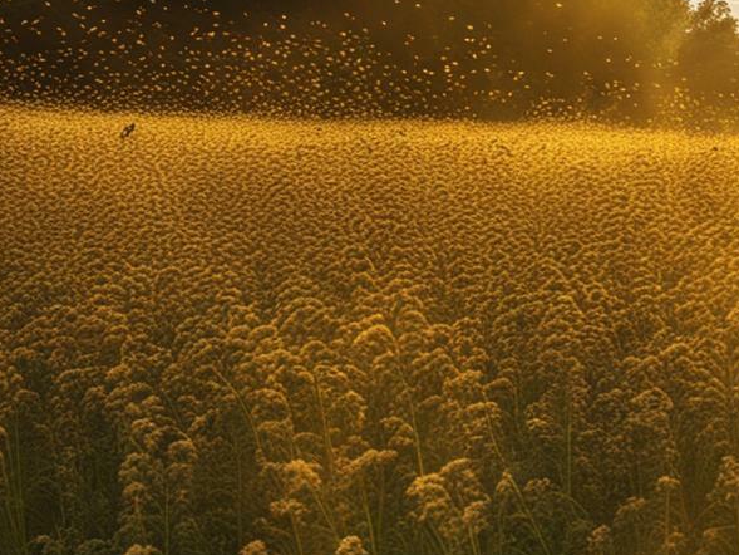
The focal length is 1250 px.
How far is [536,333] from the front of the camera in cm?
779

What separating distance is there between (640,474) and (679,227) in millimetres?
5193

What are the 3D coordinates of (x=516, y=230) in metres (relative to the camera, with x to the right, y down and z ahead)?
(1.35, -0.43, 11.45)

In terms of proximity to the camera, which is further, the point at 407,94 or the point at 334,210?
the point at 407,94

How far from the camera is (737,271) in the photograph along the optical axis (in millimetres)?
8963

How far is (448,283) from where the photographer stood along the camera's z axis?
939cm

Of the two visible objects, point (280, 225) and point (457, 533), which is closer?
point (457, 533)

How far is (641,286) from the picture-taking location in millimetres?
9036

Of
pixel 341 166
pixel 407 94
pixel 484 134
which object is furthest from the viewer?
pixel 407 94

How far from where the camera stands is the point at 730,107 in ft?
112

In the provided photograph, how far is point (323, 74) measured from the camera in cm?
3223

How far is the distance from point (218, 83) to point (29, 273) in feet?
75.2

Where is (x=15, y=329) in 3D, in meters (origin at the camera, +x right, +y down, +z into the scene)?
(-2.63, 0.38, 9.39)

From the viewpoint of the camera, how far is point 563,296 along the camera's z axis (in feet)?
26.3

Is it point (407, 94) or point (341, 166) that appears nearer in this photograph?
point (341, 166)

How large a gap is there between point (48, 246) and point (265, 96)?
67.9 ft

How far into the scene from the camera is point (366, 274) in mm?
8818

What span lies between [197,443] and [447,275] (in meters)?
3.44

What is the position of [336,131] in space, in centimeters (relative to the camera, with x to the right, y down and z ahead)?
(-61, -275, 2336)

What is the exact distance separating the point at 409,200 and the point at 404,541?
24.1 ft

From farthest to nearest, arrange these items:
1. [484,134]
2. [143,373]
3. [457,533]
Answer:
[484,134] > [143,373] > [457,533]

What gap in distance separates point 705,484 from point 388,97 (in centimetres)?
2647

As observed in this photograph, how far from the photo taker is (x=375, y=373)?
729 cm
